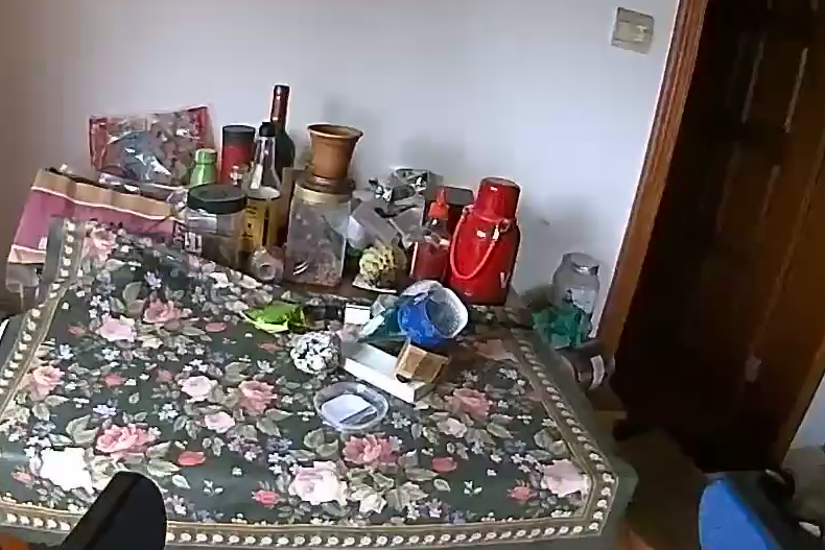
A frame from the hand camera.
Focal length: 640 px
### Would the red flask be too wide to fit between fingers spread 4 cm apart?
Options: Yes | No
Yes

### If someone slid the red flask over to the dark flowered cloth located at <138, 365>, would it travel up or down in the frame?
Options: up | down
down

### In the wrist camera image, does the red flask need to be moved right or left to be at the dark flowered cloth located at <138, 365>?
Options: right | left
left

